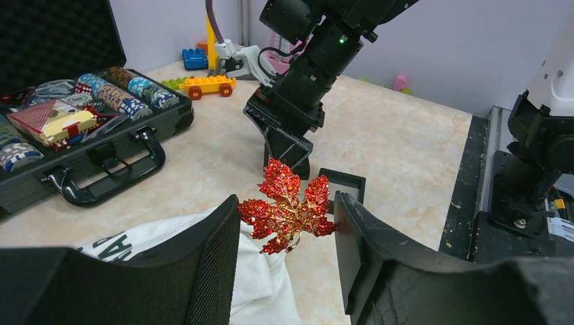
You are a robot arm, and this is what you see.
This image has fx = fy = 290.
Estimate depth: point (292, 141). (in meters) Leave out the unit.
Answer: 0.379
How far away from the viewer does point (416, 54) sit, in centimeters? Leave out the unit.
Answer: 71.7
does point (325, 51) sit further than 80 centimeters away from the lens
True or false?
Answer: false
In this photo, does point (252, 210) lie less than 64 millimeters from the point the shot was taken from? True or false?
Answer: false
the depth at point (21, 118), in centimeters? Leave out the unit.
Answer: 39.1
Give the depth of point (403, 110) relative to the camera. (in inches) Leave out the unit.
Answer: 25.4
